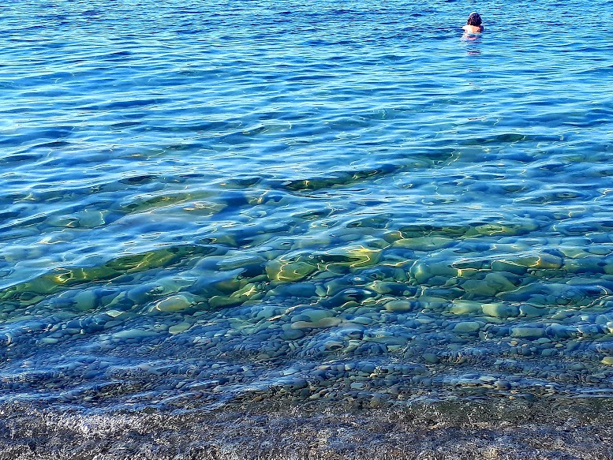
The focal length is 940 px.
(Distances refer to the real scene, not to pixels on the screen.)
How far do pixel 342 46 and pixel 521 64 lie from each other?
19.8 feet

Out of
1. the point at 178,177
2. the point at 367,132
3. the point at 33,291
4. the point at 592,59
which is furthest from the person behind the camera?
the point at 592,59

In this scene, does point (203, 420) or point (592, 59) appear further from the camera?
point (592, 59)

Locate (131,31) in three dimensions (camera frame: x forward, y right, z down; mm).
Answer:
(32185, -5806, -6611)

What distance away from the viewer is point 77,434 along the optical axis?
7640 millimetres

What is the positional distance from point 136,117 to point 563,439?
13462mm

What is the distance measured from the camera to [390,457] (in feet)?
23.4

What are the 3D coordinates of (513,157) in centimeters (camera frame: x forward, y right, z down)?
(1544, 343, -121)

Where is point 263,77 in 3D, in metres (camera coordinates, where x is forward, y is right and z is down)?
(23.37, -1.05, -3.74)

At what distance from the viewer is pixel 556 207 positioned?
12769mm

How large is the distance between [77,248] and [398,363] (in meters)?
4.90

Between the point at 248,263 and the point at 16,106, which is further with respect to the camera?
the point at 16,106

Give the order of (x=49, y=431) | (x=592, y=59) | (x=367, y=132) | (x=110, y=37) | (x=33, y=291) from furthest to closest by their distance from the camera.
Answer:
(x=110, y=37)
(x=592, y=59)
(x=367, y=132)
(x=33, y=291)
(x=49, y=431)

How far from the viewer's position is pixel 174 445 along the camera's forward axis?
292 inches

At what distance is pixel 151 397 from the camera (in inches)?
324

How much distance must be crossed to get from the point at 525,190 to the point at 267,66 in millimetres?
12780

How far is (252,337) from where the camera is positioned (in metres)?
9.31

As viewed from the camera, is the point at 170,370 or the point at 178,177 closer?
the point at 170,370

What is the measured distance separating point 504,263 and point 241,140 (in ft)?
24.2

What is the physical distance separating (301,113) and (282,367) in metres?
11.0

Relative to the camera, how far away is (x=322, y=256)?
11237 millimetres

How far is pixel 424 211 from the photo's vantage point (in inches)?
503

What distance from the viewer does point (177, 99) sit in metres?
20.6
